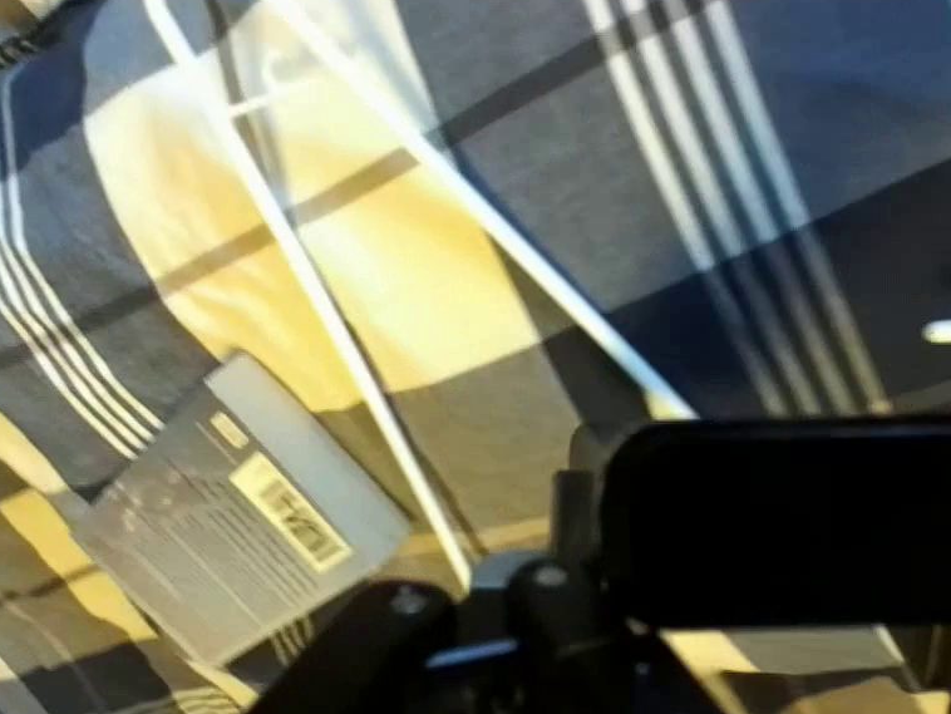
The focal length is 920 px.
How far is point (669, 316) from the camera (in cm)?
31.4
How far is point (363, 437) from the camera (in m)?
0.391
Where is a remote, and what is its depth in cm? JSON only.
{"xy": [831, 522], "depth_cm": 10.0}
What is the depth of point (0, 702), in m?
0.880
